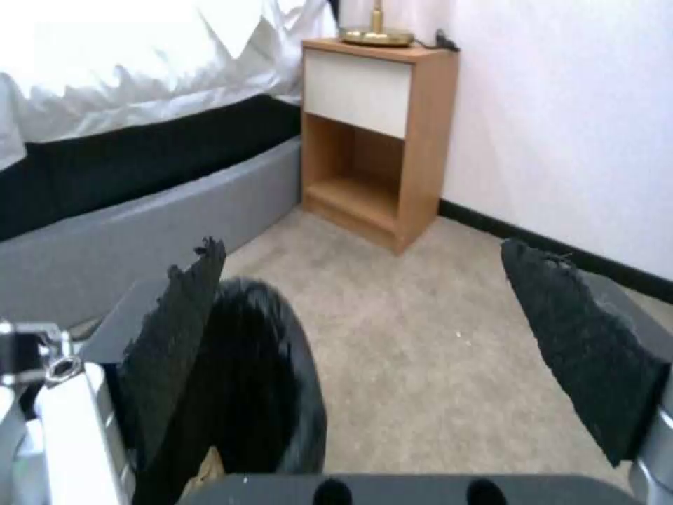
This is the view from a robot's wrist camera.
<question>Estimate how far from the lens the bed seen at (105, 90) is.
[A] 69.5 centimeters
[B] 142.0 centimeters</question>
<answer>A</answer>
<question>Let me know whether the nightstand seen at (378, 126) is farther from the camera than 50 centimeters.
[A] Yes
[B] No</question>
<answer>A</answer>
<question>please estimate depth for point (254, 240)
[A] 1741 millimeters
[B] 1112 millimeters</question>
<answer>B</answer>
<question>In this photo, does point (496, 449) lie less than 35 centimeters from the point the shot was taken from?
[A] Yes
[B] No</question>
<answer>B</answer>
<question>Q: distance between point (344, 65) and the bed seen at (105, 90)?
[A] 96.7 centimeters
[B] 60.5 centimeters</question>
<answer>B</answer>
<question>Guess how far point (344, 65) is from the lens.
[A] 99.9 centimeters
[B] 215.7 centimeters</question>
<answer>A</answer>
